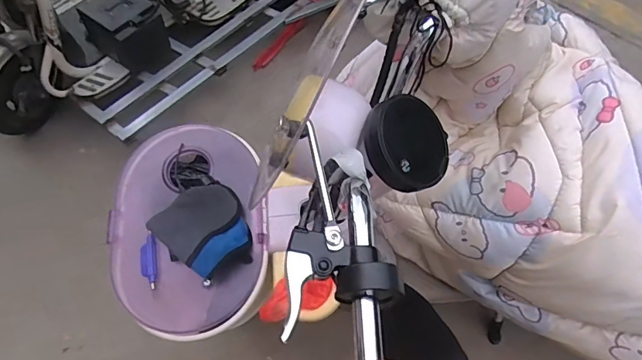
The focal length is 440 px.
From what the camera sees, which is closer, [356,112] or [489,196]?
[356,112]

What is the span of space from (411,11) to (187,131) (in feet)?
1.482

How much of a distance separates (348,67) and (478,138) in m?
0.337

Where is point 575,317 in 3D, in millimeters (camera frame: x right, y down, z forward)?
(447, 242, 771)

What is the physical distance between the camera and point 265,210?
0.768 meters

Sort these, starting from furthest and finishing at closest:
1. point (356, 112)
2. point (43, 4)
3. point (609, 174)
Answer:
point (43, 4) → point (609, 174) → point (356, 112)

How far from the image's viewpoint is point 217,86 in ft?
6.176

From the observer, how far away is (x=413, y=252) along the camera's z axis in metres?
1.076

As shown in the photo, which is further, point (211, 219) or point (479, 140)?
point (479, 140)

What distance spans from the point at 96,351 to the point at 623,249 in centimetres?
137.9

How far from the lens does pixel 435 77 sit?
2.304 feet

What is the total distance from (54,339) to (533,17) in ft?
5.130

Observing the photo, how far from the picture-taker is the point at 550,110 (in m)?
0.731

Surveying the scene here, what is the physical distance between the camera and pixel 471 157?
0.756m

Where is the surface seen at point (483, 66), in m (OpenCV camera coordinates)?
(0.235, -0.165, 0.634)

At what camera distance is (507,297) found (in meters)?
0.870

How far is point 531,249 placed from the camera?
2.359ft

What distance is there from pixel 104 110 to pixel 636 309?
163.2 centimetres

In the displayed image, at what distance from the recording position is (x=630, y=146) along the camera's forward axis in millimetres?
652

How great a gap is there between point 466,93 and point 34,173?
1.741 m

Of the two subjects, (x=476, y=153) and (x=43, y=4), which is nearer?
(x=476, y=153)

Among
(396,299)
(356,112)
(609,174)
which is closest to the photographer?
(356,112)

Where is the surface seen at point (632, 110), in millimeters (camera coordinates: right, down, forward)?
(487, -108, 685)
